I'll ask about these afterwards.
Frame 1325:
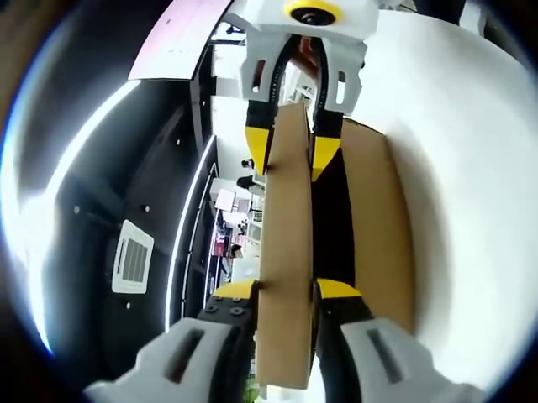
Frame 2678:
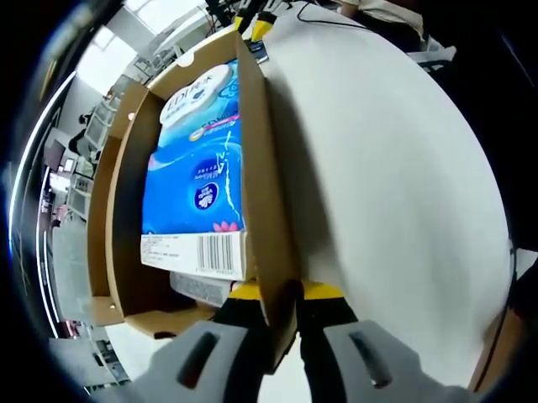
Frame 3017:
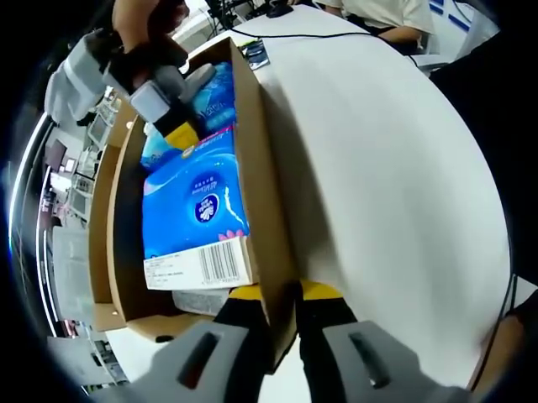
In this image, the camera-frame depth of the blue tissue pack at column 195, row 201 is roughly 0.12 m.
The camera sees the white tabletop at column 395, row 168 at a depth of 0.14 m.
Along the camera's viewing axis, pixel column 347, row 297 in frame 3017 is 0.13 m out.
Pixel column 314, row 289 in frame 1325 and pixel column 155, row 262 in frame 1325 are 3.65 m apart.
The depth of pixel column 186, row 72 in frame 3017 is 0.15 m.
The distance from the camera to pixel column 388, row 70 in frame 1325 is 0.20 m.
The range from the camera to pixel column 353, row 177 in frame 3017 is 0.15 m.
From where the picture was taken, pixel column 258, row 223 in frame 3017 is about 0.09 m away.
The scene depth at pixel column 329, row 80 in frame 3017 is 0.18 m.
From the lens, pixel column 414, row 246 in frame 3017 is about 0.12 m away.
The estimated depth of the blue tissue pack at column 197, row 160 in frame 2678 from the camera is 0.12 m.
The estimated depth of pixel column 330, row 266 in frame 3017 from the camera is 0.14 m.
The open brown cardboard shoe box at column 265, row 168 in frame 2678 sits 0.12 m from the camera.
